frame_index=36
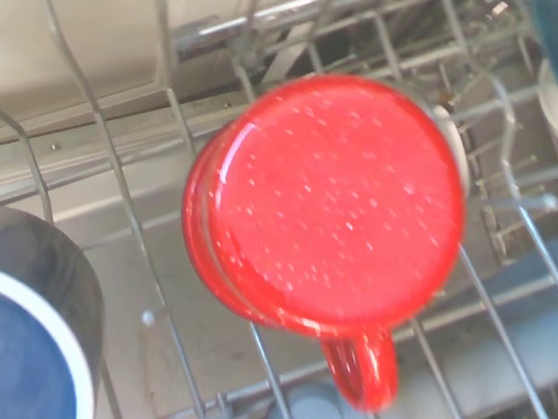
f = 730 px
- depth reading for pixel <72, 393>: 20.2 centimeters
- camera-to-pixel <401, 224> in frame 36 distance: 22.7 centimeters
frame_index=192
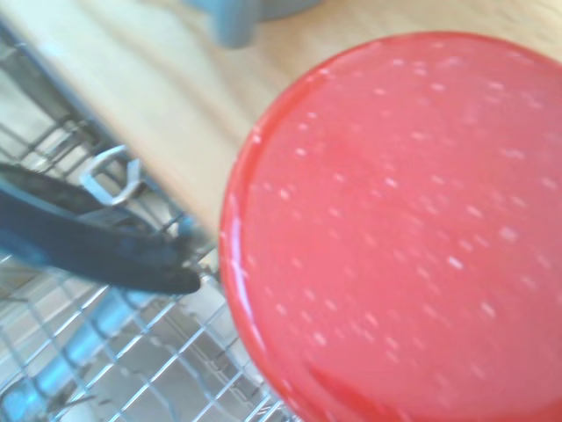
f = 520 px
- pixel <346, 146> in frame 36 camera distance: 22.6 centimeters
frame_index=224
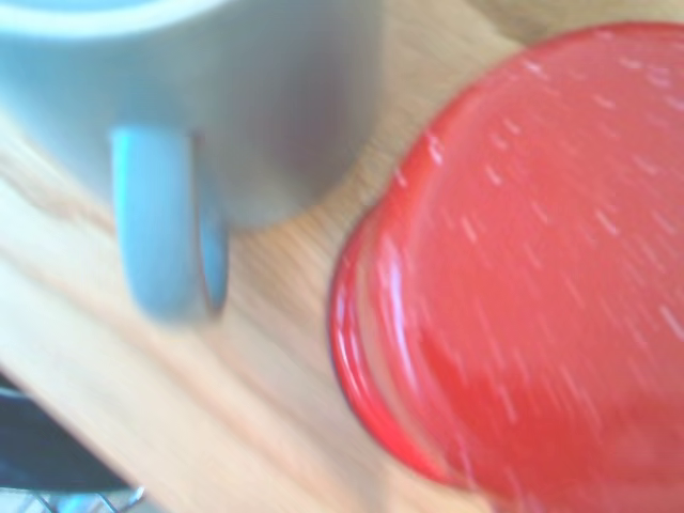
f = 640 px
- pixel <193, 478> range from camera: 16.0 centimeters
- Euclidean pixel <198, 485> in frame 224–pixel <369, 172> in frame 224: 9.2 centimeters
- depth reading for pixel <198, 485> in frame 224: 16.0 centimeters
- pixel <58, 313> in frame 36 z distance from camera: 19.6 centimeters
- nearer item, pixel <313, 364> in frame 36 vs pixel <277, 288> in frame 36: Pixel <277, 288> in frame 36
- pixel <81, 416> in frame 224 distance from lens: 16.0 centimeters
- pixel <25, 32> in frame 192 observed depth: 18.8 centimeters
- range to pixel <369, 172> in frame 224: 17.5 centimeters
